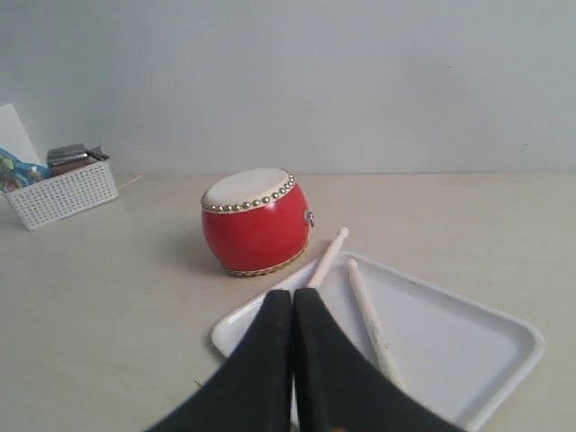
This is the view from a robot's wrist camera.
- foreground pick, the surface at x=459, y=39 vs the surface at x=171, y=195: surface at x=459, y=39
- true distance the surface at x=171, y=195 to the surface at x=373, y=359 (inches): 25.8
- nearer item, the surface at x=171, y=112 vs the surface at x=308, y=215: surface at x=308, y=215
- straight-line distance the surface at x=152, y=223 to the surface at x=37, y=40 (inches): 25.6
